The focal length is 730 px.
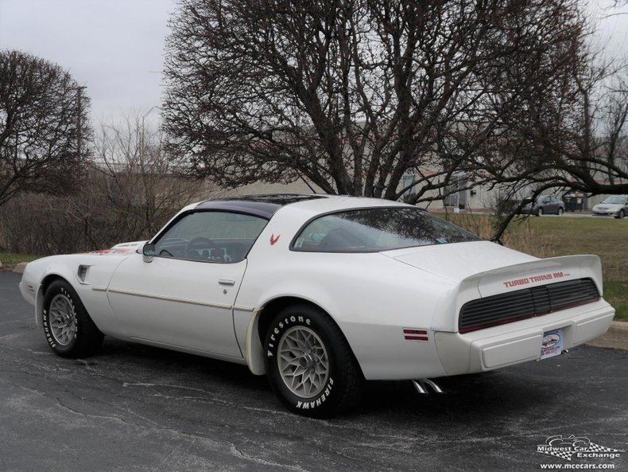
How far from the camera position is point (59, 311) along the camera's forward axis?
6.51 m

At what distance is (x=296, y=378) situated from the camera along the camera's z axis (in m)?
4.75

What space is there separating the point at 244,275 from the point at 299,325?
64 cm

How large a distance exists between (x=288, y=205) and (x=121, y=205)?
1033 cm

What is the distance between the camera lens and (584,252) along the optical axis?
56.9 feet

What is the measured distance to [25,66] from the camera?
16.9 meters

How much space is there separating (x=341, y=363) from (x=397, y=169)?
529 centimetres

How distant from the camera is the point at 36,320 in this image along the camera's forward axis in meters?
6.65

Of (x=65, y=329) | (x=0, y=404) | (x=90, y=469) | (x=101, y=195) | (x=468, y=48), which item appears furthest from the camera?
(x=101, y=195)

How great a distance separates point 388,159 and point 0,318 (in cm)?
502

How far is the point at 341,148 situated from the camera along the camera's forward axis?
31.1 ft

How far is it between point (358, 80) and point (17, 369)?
531 cm

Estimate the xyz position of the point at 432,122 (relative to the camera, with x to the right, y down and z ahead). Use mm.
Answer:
(1425, -1372, 8805)

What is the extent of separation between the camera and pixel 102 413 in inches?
190

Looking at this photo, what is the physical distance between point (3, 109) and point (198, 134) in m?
9.48

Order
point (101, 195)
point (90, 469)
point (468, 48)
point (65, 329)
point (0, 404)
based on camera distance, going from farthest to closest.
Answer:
point (101, 195)
point (468, 48)
point (65, 329)
point (0, 404)
point (90, 469)

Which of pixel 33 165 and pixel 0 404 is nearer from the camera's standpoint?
pixel 0 404

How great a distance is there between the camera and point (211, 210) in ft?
18.9

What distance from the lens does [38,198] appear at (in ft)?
58.3

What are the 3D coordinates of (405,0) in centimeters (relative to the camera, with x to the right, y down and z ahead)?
(108, -276, 857)

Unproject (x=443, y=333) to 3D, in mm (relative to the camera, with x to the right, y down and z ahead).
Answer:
(712, 539, 4020)

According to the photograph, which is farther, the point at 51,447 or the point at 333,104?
the point at 333,104

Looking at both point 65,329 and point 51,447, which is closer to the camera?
point 51,447
